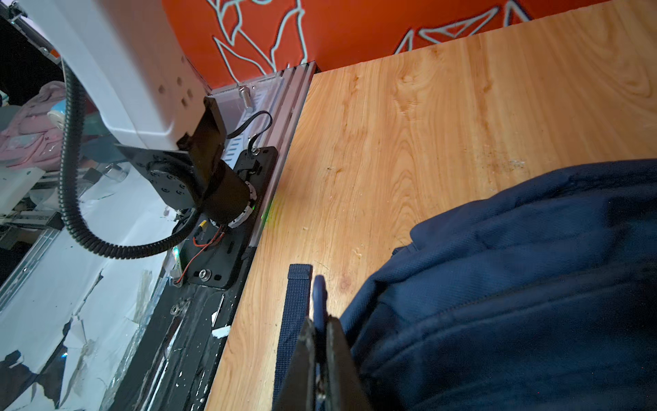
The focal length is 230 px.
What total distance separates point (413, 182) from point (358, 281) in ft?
0.381

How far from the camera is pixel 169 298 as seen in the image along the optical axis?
28.8cm

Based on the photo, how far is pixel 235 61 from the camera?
0.495m

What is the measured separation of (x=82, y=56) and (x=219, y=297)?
0.229 meters

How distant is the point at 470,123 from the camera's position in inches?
10.30

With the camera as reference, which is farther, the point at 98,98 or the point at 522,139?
the point at 522,139

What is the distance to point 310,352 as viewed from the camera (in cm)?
7.4

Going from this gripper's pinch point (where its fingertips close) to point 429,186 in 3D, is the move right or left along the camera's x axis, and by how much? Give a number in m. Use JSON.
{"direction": "right", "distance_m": 0.114}

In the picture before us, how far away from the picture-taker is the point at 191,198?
0.213 meters

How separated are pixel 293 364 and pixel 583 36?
0.429 metres

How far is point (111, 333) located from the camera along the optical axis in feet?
0.969

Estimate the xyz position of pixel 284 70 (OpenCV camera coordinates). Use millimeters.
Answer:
(-77, -252, 485)

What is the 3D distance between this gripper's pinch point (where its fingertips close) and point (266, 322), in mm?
161

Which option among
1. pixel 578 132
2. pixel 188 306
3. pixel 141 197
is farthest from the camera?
pixel 141 197

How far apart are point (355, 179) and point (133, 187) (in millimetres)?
456

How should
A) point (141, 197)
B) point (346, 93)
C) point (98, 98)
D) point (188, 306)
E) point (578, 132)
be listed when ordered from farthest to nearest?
point (141, 197), point (346, 93), point (188, 306), point (578, 132), point (98, 98)

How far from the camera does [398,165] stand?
26.8 centimetres

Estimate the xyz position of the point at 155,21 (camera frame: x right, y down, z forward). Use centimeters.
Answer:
(-10.5, -10.5, 14.5)

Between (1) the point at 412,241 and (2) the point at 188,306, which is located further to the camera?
(2) the point at 188,306

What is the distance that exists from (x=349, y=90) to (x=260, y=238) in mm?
256

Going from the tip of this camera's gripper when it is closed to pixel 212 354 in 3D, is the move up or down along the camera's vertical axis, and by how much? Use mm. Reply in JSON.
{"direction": "down", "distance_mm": 100}

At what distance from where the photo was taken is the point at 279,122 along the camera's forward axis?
399 mm

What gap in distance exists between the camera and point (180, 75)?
6.80 inches

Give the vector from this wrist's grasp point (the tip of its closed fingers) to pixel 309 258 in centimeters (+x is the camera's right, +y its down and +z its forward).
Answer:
(-1.1, 1.0, 15.6)

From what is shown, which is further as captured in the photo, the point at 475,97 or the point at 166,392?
the point at 475,97

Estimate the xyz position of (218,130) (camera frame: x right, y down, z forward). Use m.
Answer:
(-0.103, -0.064, 0.232)

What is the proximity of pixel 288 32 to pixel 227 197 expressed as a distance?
33.0cm
